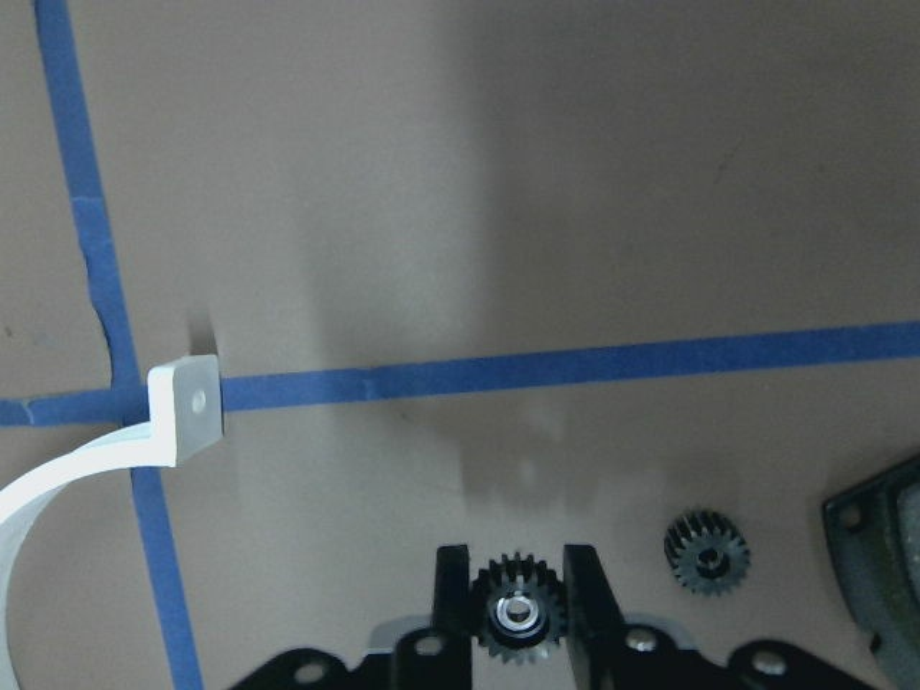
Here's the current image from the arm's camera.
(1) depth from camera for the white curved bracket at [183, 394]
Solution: 17.2 cm
